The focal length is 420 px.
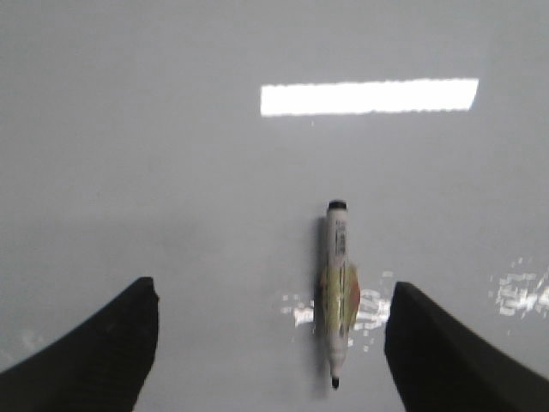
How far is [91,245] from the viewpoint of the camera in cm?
30.5

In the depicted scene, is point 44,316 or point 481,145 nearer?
point 44,316

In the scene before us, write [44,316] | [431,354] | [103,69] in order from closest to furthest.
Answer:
[431,354] → [44,316] → [103,69]

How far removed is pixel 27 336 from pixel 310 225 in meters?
0.211

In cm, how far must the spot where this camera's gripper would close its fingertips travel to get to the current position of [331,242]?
18.9

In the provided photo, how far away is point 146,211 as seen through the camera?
1.028ft

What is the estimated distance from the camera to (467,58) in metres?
0.355

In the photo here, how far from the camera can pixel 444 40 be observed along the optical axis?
357mm

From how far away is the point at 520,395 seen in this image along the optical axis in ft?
0.221

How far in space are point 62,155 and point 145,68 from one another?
0.092m

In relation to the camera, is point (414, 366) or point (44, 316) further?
point (44, 316)

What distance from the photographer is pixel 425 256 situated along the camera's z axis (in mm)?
324

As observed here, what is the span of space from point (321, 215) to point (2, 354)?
0.789ft

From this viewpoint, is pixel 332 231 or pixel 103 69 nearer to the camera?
pixel 332 231

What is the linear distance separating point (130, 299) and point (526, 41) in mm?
391

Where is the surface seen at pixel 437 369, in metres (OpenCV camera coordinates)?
(0.033, 0.036, 0.086)

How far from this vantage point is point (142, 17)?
1.121 feet

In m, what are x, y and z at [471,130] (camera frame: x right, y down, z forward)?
(0.159, -0.047, 0.344)

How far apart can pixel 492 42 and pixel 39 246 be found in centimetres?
39.1

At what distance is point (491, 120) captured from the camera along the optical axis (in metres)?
0.347

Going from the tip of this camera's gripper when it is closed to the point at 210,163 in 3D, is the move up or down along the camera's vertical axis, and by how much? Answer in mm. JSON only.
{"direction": "up", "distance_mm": 53}

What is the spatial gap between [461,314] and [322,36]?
24.2 centimetres

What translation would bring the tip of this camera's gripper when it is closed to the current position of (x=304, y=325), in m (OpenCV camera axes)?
(0.022, 0.066, 0.192)

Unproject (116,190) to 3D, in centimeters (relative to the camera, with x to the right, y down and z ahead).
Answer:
(-11.8, 0.1, 31.4)

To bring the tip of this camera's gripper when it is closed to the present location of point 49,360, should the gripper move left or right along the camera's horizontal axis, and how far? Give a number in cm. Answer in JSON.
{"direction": "left", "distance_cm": 3.9}

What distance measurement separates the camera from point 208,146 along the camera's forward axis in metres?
0.327

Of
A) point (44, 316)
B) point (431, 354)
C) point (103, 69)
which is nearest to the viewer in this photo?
point (431, 354)
